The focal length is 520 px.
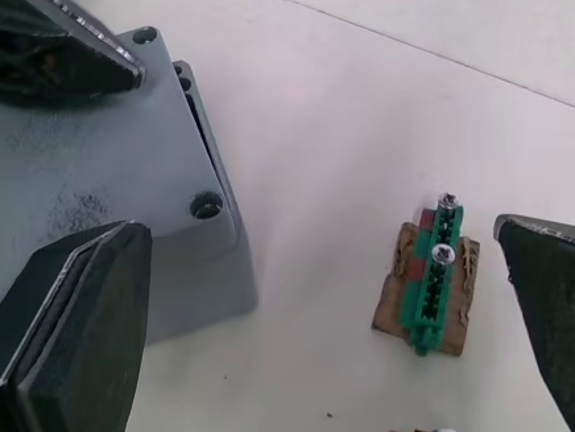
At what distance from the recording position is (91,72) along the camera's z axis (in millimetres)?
125

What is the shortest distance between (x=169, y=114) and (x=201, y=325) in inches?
2.64

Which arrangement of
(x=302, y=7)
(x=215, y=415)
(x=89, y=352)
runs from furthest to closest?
(x=302, y=7) → (x=215, y=415) → (x=89, y=352)

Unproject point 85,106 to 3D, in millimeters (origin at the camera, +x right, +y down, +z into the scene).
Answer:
(-53, -29, 134)

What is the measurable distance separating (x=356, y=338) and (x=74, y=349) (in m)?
0.112

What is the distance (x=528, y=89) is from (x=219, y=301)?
15.9cm

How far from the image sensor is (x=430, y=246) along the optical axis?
6.31 inches

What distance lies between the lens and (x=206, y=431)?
148mm

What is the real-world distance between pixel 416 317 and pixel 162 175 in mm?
81

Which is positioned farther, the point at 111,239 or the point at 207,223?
the point at 207,223

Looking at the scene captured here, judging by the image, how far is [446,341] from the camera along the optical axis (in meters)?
0.154

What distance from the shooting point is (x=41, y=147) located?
12.7cm

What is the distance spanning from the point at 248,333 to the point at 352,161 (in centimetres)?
7.8

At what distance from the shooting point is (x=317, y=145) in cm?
20.5

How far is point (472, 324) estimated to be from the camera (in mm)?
162

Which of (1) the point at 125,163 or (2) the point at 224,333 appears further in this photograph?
(2) the point at 224,333

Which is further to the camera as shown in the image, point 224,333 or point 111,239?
point 224,333

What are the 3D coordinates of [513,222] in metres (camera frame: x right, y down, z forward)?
(0.043, 0.001, 0.097)

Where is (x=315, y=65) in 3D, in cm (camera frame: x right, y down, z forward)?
(1.3, -6.8, 23.1)

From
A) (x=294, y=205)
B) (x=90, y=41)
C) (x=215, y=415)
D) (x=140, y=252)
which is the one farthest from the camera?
(x=294, y=205)

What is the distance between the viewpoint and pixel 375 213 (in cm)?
18.6

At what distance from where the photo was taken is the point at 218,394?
15.3cm

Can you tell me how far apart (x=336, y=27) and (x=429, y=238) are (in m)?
0.127
